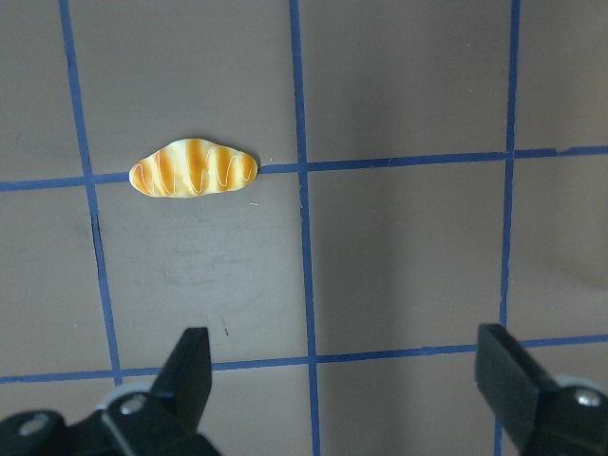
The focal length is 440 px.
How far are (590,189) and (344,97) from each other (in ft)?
1.03

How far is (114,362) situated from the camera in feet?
1.78

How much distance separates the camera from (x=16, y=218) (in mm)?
501

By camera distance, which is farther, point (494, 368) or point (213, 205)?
point (213, 205)

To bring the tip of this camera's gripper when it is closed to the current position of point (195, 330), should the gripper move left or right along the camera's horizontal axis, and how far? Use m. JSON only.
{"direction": "left", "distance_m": 0.048}

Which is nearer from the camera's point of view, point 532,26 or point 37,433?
point 37,433

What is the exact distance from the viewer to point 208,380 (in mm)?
140

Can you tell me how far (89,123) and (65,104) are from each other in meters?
0.03

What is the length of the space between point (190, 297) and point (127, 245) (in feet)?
0.31

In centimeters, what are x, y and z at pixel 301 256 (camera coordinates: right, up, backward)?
(-1.2, -3.5, -52.7)

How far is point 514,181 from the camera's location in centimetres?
52.0

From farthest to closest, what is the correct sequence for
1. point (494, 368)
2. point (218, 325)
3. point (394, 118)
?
point (218, 325), point (394, 118), point (494, 368)

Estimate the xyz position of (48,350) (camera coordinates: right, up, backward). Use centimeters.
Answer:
(-31.8, -14.9, -53.6)

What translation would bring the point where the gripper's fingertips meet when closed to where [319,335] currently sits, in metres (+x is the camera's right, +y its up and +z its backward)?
(-0.002, -0.096, -0.389)

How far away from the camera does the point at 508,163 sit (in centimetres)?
51.6

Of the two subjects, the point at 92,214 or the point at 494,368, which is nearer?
the point at 494,368

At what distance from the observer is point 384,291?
541 millimetres

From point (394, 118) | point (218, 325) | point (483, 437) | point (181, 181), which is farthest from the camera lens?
point (483, 437)

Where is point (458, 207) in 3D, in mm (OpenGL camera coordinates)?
(173, 22, -524)

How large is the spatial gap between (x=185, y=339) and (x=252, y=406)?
18.72 inches

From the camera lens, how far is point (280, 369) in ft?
1.82

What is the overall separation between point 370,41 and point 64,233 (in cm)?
40.5

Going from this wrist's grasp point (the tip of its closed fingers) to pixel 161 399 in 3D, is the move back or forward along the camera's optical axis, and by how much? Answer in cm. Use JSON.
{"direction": "back", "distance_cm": 5.2}

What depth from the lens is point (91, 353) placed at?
21.24 inches

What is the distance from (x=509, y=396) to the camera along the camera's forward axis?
121mm

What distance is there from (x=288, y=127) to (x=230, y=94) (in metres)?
0.07

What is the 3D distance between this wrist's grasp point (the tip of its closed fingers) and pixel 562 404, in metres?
0.07
